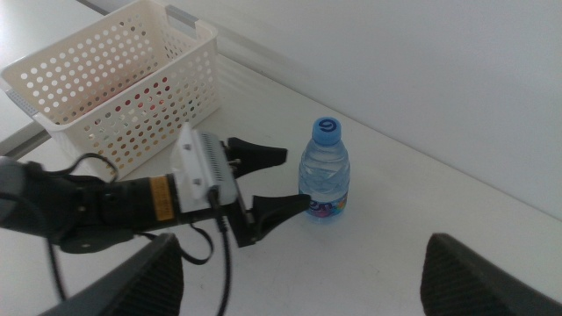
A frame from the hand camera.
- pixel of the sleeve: Not visible.
- bottle position in the image: 325,171
